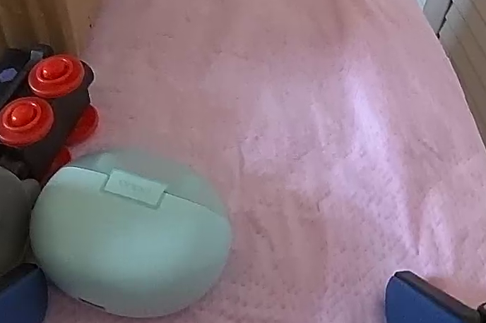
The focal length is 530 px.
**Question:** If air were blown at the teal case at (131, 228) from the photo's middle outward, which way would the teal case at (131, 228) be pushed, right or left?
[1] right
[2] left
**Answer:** [2] left

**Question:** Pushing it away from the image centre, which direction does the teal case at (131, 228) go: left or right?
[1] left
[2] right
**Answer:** [1] left

